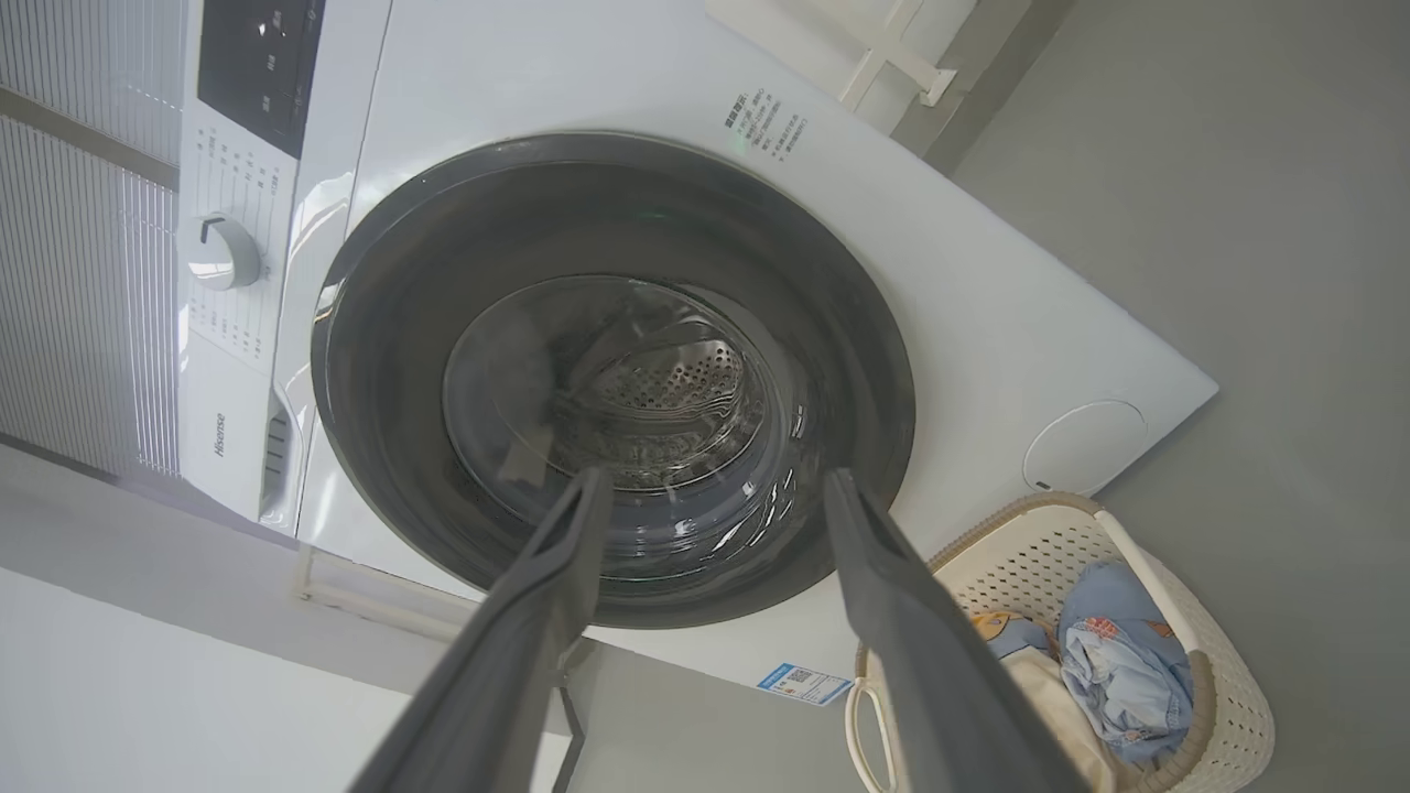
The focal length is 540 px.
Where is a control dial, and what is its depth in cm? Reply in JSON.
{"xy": [226, 252], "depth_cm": 38.4}
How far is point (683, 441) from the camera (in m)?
0.545
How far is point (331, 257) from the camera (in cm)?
39.7
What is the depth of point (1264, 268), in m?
0.481
